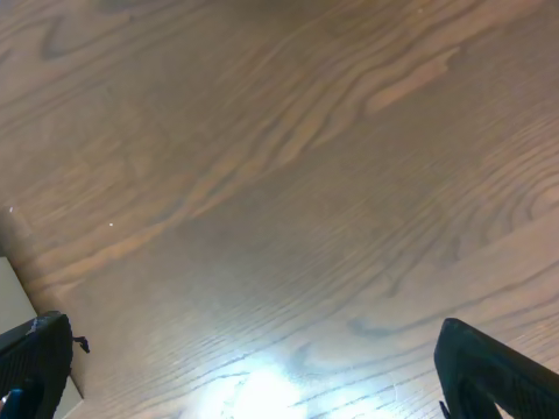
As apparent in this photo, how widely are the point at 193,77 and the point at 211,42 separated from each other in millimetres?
44

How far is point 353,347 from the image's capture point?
412mm

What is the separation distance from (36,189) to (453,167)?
468mm

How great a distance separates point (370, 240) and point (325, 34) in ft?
0.756

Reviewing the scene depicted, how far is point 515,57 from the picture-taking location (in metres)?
0.415

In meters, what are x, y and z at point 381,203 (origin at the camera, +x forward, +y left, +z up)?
(0.414, -0.108, 0.007)

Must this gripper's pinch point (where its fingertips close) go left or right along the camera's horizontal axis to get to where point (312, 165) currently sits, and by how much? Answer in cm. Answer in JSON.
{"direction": "right", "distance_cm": 4.3}

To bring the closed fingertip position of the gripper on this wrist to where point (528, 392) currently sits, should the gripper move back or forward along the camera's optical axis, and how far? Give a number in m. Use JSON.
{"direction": "back", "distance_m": 0.028}

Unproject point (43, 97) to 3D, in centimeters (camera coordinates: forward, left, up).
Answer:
(42.1, 27.8, 13.3)

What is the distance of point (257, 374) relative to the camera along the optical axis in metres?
0.412

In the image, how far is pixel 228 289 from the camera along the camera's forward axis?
0.415m

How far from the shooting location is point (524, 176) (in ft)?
1.354

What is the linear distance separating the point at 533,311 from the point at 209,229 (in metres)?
0.351

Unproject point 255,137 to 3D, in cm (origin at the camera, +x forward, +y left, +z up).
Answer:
(41.7, 2.7, 7.9)

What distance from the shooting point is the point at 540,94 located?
0.414 meters

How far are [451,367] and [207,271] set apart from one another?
0.348m

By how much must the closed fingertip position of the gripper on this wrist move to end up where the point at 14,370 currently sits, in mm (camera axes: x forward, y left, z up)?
(-24, 45, 2)

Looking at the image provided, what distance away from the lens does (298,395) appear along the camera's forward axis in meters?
0.411

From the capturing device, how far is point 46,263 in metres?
0.418

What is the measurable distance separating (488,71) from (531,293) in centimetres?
23.7

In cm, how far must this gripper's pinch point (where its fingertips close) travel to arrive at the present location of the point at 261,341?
33.7

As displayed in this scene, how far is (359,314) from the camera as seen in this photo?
41.2cm
